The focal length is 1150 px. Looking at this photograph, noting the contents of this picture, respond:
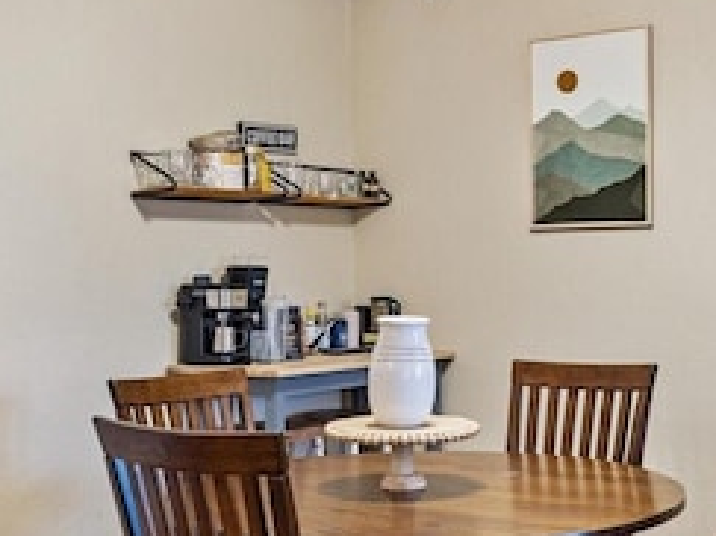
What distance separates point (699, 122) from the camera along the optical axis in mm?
3731

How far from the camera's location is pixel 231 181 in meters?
3.92

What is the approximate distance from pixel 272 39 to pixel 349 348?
1197 mm

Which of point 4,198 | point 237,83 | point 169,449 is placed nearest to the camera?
point 169,449

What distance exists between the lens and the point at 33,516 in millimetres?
3532

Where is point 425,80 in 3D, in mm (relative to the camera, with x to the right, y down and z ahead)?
(268, -725, 4448)

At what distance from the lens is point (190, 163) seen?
3.89 meters

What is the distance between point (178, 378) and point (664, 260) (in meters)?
1.78

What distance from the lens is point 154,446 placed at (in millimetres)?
1864

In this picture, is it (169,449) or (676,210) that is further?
(676,210)

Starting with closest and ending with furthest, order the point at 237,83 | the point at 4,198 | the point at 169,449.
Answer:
the point at 169,449
the point at 4,198
the point at 237,83

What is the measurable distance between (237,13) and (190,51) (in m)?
0.29

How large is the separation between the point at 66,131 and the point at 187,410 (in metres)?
1.17

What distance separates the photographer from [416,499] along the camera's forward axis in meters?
2.33

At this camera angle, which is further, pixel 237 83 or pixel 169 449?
pixel 237 83

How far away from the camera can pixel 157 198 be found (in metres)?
3.88

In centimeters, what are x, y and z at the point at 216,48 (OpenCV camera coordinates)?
(-50, -78, 412)

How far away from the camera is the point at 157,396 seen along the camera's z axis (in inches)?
111

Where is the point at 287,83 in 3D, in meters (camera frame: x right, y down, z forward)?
(-0.26, -0.70, 4.39)

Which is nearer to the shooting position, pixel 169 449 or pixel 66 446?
pixel 169 449

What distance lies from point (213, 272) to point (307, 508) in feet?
6.28

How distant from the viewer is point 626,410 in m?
2.96

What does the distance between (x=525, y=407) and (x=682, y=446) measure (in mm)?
877
